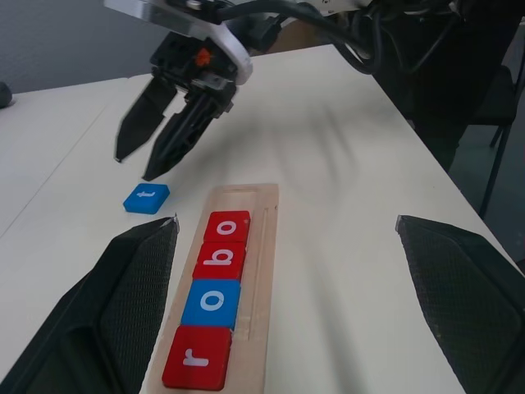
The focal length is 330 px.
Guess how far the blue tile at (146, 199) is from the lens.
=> 11.9 in
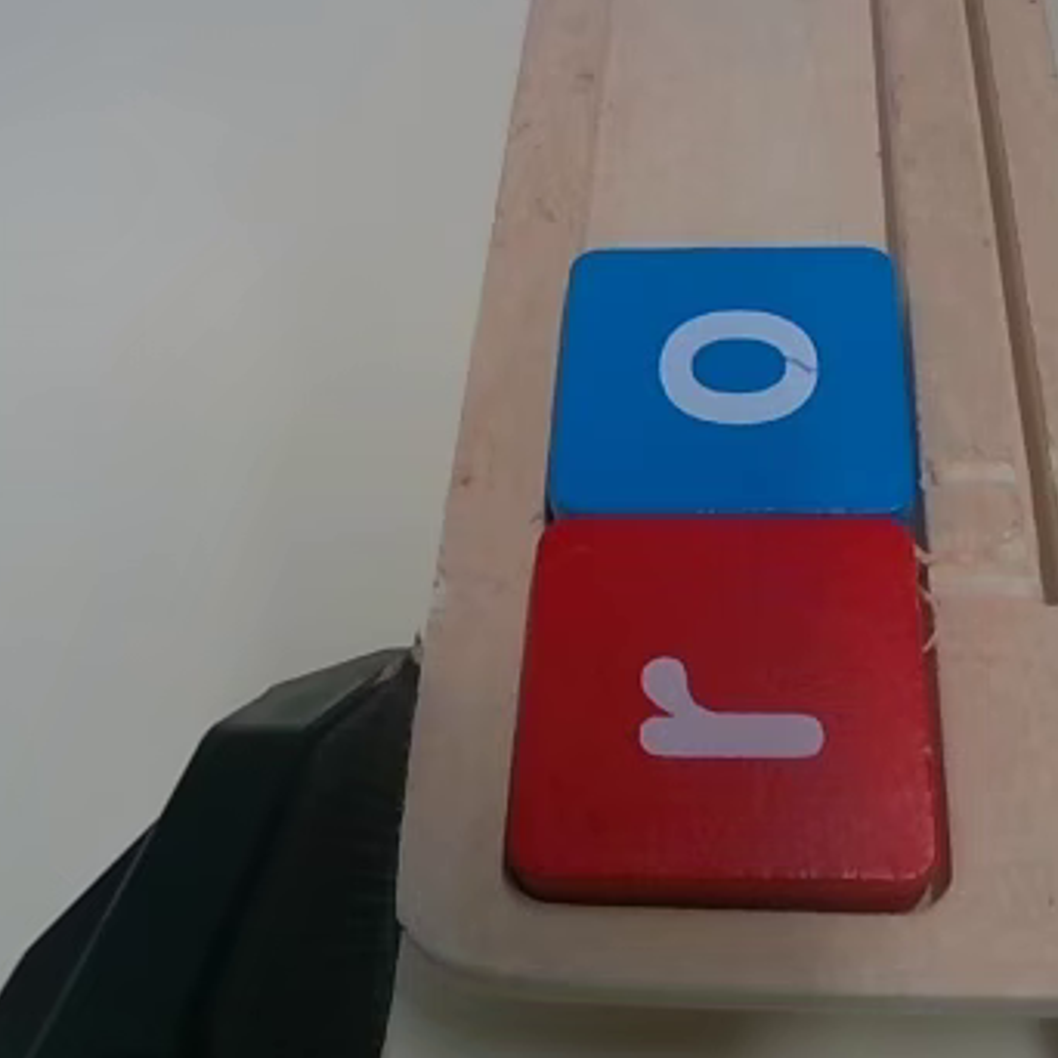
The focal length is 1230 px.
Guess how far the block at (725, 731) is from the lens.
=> 3.5 in
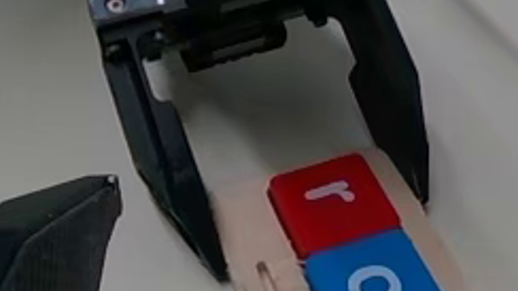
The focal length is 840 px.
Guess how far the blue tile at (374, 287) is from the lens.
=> 9.1 in
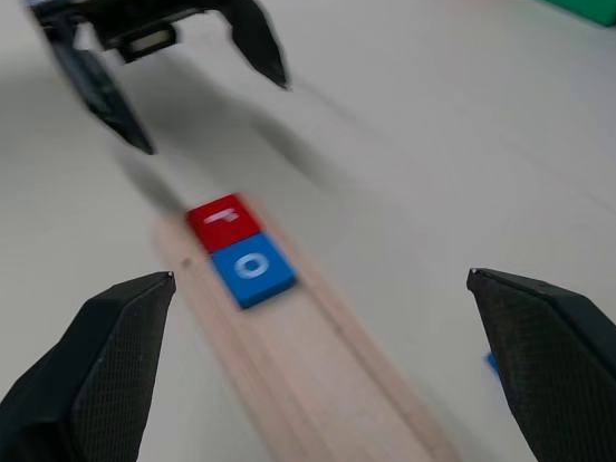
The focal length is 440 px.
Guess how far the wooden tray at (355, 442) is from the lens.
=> 6.7 in
